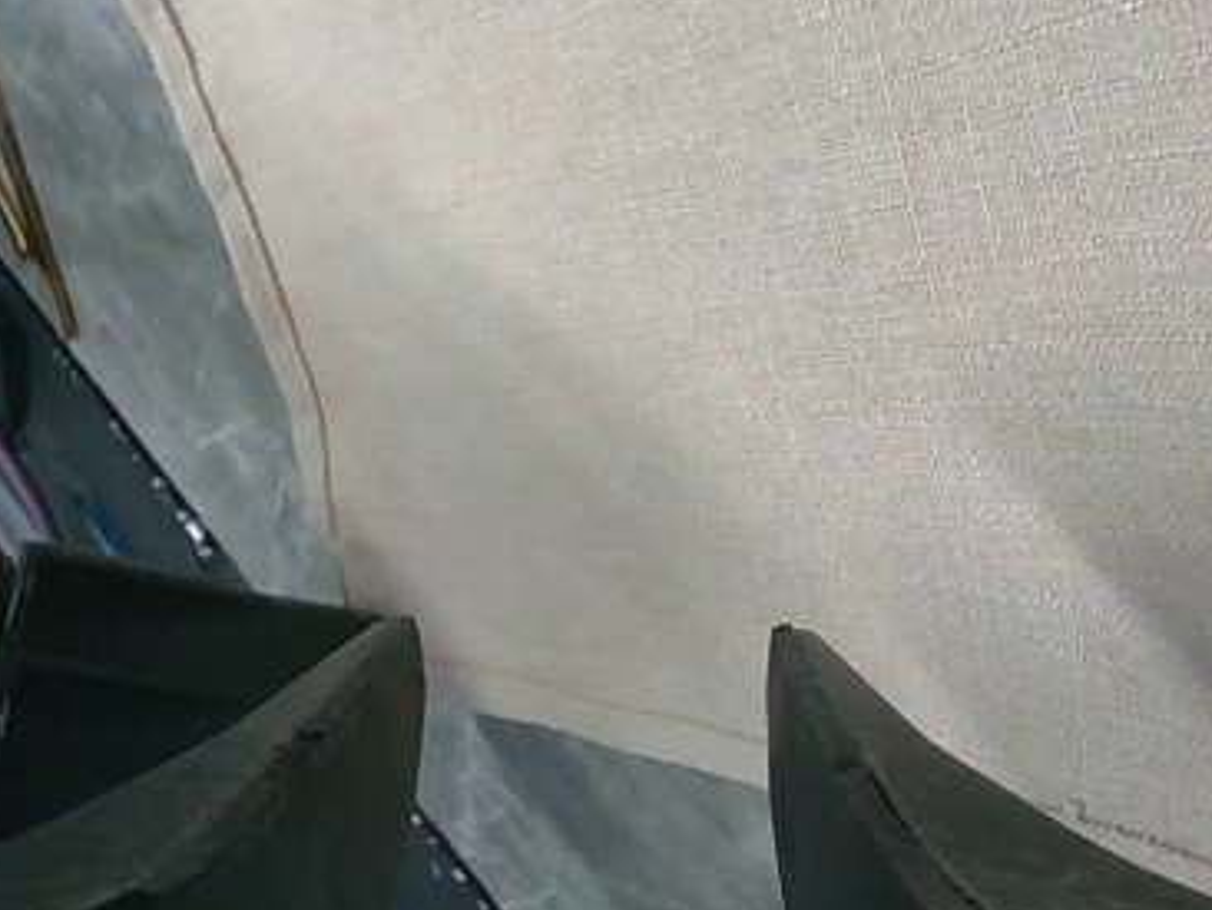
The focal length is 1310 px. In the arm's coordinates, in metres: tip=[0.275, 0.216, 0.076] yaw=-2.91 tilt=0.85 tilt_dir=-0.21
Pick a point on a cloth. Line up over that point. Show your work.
Cloth: pixel (812, 170)
Where the gripper would land: (920, 464)
Error right in the image ~ -0.023 m
Error up in the image ~ 0.038 m
Image right, in the arm's axes = (cos(yaw), sin(yaw)) = (cos(-2.91), sin(-2.91)) = (-0.973, -0.230)
Image up, in the arm's axes = (-sin(yaw), cos(yaw)) = (0.230, -0.973)
Move = error right * image right + error up * image up = -0.023 * (-0.973, -0.230) + 0.038 * (0.230, -0.973) = (0.031, -0.032) m
Target = tip + move = (0.275, 0.216) + (0.031, -0.032) = (0.306, 0.184) m
Length of the move = sqrt(0.031**2 + (-0.032)**2) = 0.045 m
Already lined up (within 0.02 m)? 0.045 >= 0.02, so no
